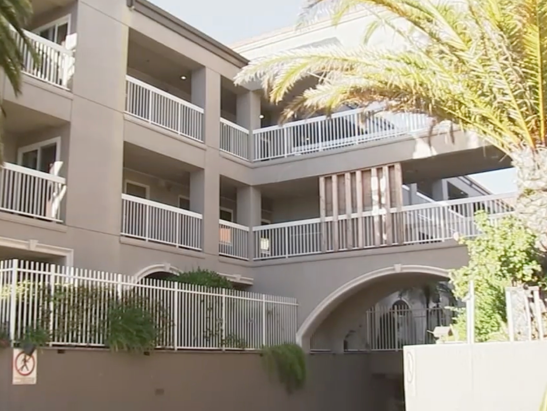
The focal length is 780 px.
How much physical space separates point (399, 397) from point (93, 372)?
1213 cm

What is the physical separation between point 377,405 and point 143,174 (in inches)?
358

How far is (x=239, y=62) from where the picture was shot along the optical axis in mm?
22267

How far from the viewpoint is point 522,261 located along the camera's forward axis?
482 inches

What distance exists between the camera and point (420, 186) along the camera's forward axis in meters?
30.3

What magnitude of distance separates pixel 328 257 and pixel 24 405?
9.61 m

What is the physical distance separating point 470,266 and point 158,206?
8.31 meters

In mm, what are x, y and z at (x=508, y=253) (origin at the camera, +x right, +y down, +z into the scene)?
(3603, 738, 12262)

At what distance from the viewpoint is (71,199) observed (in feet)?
53.1

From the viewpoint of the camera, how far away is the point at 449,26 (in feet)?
42.7

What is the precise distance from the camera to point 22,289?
494 inches

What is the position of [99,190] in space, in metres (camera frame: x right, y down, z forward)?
(-3.80, -0.32, 16.97)

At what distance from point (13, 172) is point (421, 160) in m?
10.1

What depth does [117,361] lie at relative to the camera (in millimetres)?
13899

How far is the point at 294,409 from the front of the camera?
721 inches

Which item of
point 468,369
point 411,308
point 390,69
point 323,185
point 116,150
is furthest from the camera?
point 411,308

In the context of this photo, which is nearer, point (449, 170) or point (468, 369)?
point (468, 369)

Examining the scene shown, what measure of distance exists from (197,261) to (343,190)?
4226mm

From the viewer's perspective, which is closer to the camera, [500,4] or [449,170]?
[500,4]

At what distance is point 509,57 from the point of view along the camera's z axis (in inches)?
478

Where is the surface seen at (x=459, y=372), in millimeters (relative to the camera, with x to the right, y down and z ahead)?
(2460, 2207, 10506)

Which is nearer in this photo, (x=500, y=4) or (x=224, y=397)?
(x=500, y=4)

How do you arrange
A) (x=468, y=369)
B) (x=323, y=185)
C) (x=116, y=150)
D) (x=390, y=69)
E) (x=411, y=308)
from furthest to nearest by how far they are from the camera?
(x=411, y=308) > (x=323, y=185) > (x=116, y=150) > (x=390, y=69) > (x=468, y=369)
